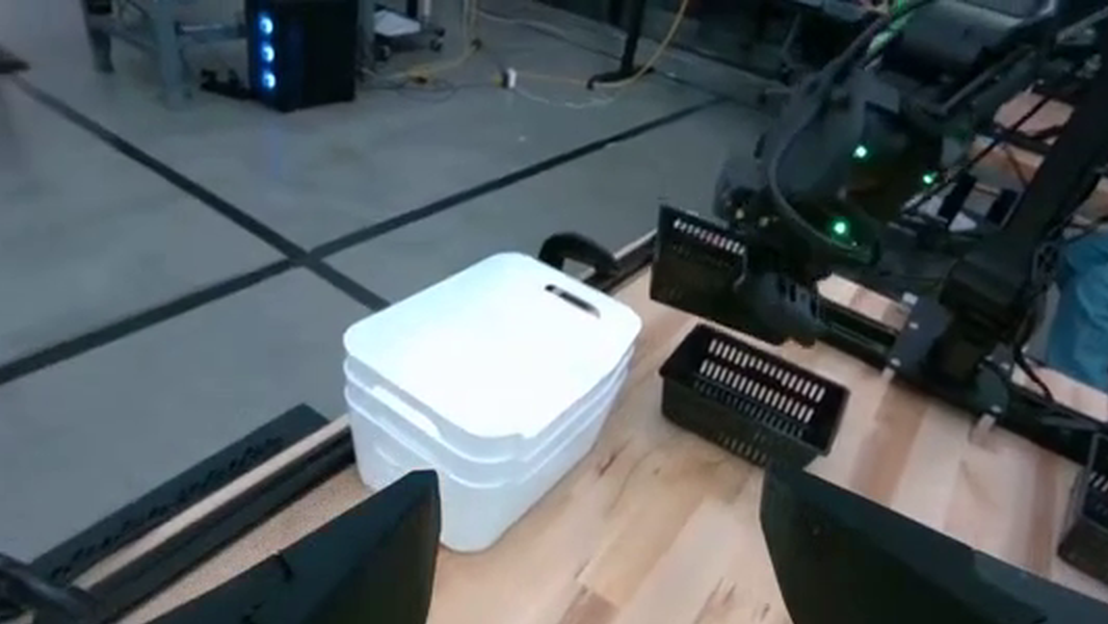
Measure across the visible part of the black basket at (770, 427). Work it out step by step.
True span: about 15.8 cm
Edge pixels: (664, 364), (832, 440)
Span in pixels = sqrt((832 - 664)^2 + (440 - 364)^2) = 184 px
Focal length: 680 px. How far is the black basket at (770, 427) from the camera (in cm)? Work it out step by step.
Distance = focal length * true span / span in pixels = 680 * 15.8 / 184 = 58.4 cm
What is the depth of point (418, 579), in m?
0.09
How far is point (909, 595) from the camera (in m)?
0.07
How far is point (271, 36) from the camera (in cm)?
307.1
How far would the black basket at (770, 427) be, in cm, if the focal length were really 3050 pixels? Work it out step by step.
Distance = focal length * true span / span in pixels = 3050 * 15.8 / 184 = 261.9 cm
